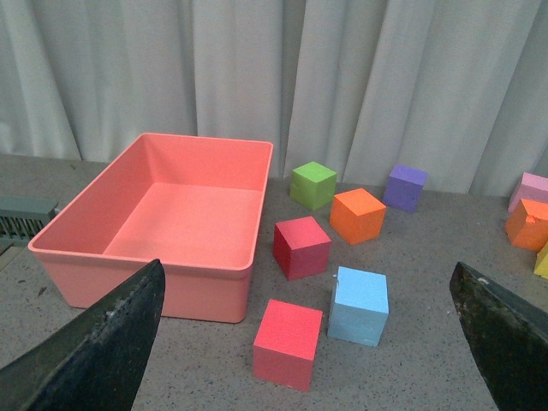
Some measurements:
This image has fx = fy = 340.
**Planning a pinch grasp: is the red cube at pixel column 286, row 340 narrower than the 3 cm finger gap?**
Nope

**What depth does the camera see the red cube at pixel column 286, row 340 at? Answer in centimeters. Leave out the unit.**
33.9

**Tell me how wide the purple cube at pixel column 406, row 180 is. Answer in centimeters. Leave out the unit.**
6.1

